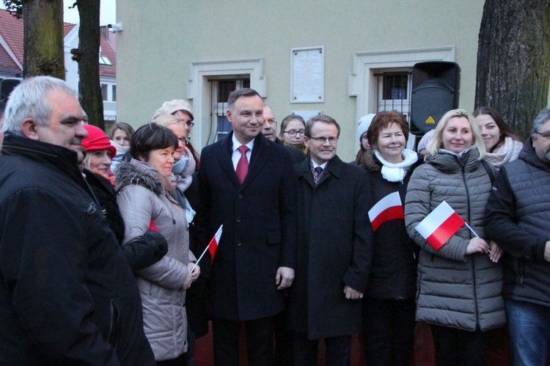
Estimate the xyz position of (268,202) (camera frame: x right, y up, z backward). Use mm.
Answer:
(-39, -124, -3773)

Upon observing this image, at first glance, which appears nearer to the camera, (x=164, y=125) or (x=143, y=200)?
(x=143, y=200)

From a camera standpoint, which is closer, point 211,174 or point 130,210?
point 130,210

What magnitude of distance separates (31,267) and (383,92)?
28.5 ft

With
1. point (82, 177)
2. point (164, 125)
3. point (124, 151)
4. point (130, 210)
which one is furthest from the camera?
point (124, 151)

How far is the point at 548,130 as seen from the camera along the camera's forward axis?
3.38 m

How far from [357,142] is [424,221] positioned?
637 centimetres

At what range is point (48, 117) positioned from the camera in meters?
1.99

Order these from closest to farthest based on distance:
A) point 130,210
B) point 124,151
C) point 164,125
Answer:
point 130,210, point 164,125, point 124,151

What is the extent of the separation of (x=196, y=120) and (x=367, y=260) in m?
8.05

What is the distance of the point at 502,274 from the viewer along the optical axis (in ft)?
11.6

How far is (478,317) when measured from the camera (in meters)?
3.45

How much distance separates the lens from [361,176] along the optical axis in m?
3.85

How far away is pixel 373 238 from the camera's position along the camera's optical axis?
12.5 feet

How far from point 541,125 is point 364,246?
1237 mm

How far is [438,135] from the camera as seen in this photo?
3785mm

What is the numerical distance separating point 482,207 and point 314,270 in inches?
42.3

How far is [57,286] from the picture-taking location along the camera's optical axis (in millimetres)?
1823

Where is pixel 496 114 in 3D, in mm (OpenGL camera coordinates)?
(1576, 486, -4297)

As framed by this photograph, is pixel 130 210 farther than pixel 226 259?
No

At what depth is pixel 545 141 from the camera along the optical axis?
3395mm

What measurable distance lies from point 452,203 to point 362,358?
4.15 ft

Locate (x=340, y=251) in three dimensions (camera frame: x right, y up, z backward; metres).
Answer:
(0.41, -0.43, -3.77)
